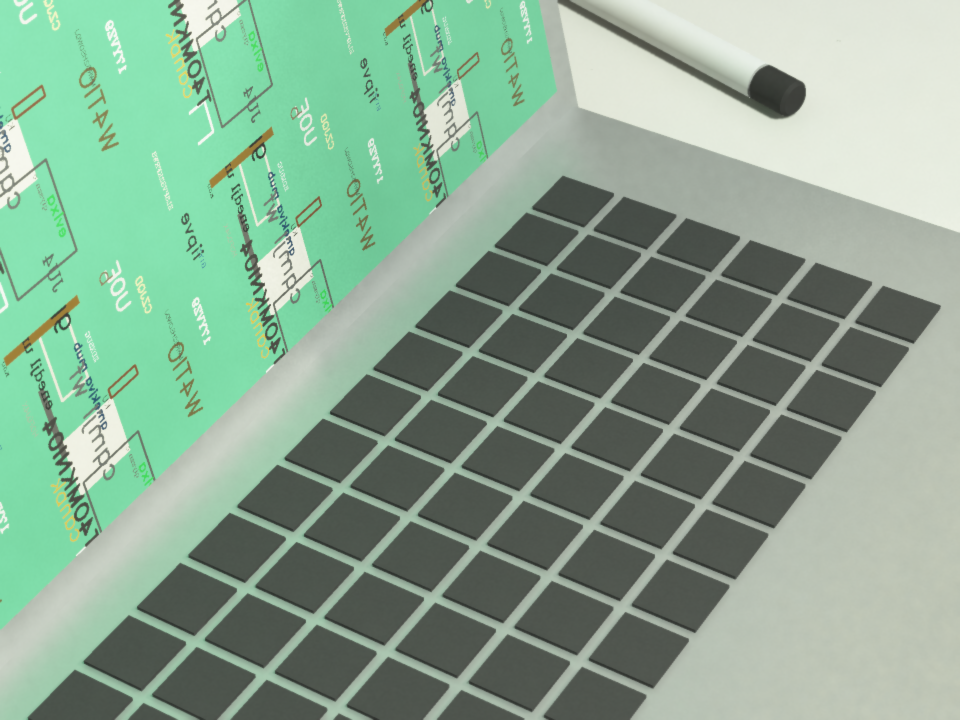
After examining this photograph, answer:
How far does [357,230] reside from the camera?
2.079 feet

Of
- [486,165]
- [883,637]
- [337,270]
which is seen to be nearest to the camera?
[883,637]

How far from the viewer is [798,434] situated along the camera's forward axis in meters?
0.60

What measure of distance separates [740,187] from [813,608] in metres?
0.16

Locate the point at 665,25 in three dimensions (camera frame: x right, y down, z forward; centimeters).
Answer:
(5.5, -9.9, 74.3)

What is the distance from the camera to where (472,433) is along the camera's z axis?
23.82 inches

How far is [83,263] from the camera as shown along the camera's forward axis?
55.1 centimetres

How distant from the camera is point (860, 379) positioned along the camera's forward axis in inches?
24.29

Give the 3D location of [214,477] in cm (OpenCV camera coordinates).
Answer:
(-6.3, 2.8, 59.7)

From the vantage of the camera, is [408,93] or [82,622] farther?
[408,93]

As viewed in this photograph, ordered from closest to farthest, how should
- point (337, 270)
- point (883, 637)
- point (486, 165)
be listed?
point (883, 637) → point (337, 270) → point (486, 165)

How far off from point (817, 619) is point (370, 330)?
145 millimetres

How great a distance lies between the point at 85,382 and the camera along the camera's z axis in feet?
1.83

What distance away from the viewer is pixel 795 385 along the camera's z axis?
24.26 inches

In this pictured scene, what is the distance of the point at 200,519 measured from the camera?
587 mm

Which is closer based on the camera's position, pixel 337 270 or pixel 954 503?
pixel 954 503

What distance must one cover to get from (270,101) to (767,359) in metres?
0.14

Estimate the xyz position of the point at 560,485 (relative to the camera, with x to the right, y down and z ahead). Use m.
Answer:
(0.019, 0.029, 0.590)

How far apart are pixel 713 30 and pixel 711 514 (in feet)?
0.73

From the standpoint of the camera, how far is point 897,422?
1.985 ft

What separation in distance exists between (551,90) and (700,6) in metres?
0.09

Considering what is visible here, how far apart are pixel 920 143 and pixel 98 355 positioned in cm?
26.5
